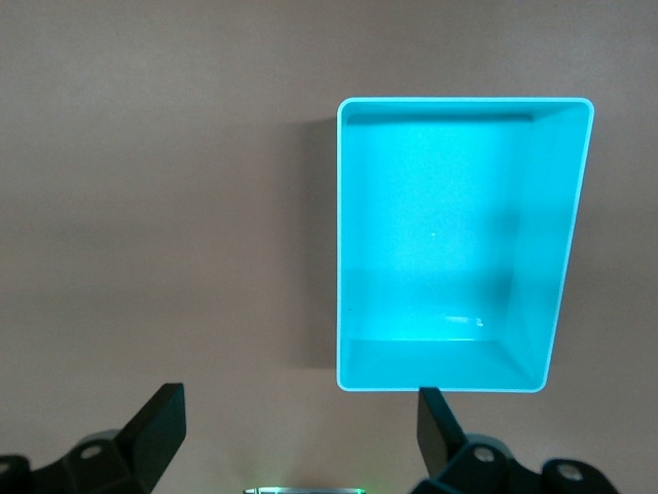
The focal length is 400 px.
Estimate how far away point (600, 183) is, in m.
0.478
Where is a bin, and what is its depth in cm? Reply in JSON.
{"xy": [465, 101], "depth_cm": 35.7}
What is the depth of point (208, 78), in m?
0.456
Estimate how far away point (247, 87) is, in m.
0.459
